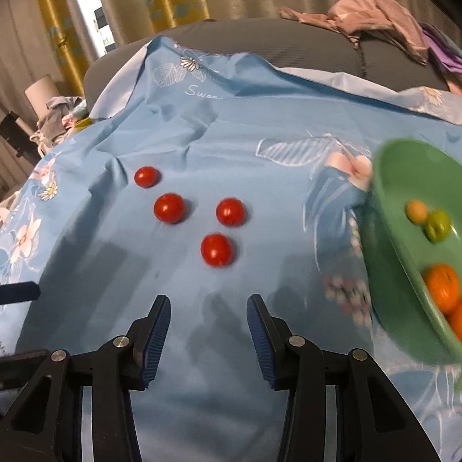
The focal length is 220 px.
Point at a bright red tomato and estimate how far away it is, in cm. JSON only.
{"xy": [215, 246], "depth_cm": 17.0}
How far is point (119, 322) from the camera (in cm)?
16.8
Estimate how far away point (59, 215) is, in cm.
26.9
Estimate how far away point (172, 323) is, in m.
0.161
